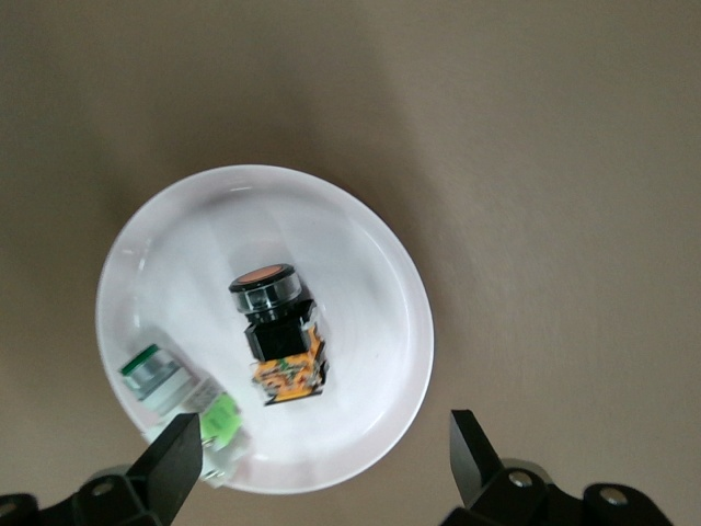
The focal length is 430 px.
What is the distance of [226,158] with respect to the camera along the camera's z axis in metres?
0.225

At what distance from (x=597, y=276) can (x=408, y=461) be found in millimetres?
149

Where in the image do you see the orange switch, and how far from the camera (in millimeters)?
[280,330], 209 millimeters

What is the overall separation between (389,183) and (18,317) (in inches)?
9.39

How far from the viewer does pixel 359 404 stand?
0.242 metres

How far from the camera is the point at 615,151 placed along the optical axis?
206 millimetres

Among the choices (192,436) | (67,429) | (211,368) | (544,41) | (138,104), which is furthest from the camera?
(67,429)

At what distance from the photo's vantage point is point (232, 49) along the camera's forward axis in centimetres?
21.4

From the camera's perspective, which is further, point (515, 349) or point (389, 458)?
point (389, 458)

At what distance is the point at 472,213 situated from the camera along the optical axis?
21.9 centimetres

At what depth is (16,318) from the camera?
25.7cm

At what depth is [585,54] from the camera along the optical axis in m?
0.199

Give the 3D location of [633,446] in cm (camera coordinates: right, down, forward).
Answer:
(15.7, 10.2, 23.5)

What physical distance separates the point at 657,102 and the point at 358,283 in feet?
0.555

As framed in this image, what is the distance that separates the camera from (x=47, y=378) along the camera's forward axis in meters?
0.264

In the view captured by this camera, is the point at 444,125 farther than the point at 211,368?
No

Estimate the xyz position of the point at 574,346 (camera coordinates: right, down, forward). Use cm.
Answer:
(12.0, 4.4, 22.7)

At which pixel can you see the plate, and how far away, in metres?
(362, 275), 0.226 metres

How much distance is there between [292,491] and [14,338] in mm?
195
